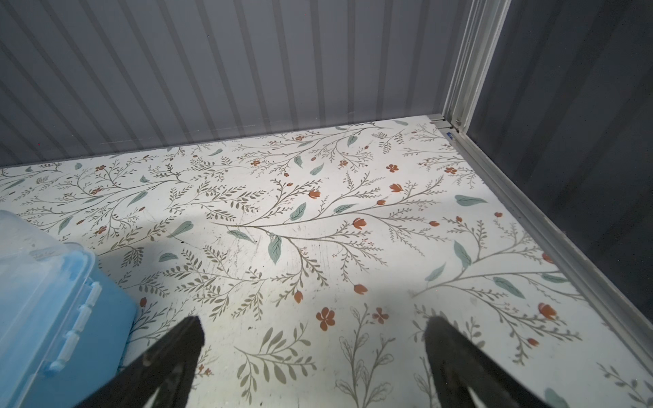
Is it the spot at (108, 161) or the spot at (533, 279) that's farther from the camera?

The spot at (108, 161)

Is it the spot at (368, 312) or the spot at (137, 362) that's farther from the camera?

The spot at (368, 312)

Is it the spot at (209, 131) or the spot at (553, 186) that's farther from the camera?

The spot at (209, 131)

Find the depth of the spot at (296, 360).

~17.6 cm

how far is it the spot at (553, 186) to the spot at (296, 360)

~35.4 cm

